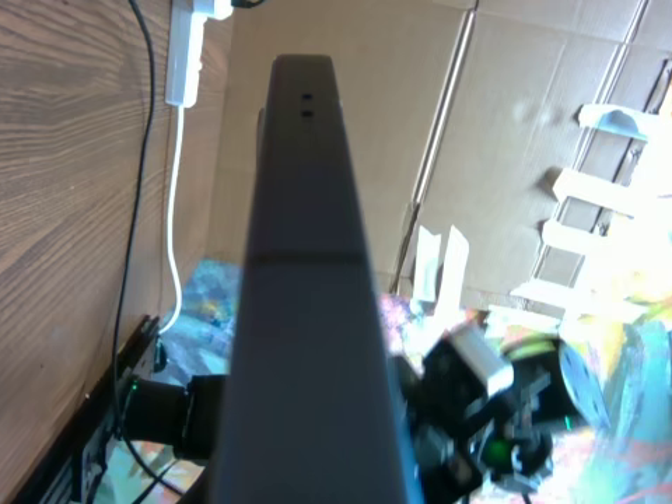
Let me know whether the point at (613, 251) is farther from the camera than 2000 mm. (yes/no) no
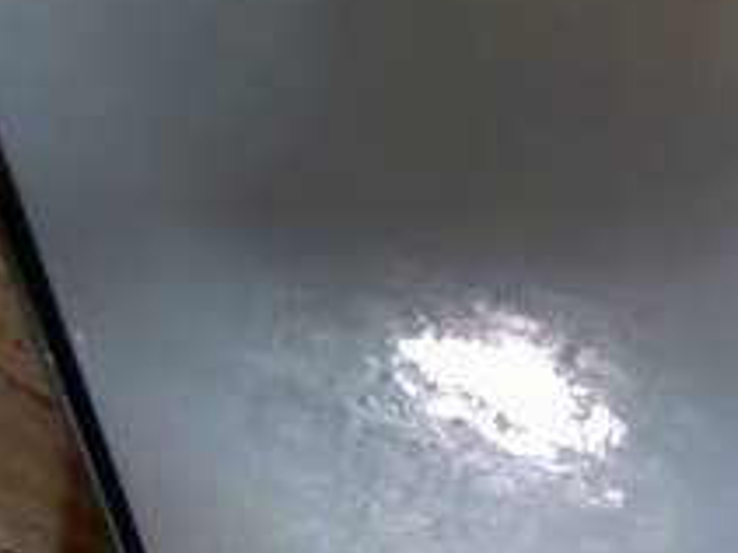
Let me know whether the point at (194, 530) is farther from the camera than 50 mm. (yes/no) yes
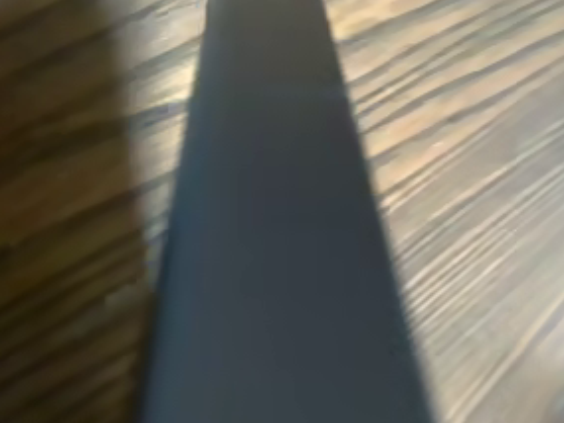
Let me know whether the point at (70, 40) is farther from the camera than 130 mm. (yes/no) no
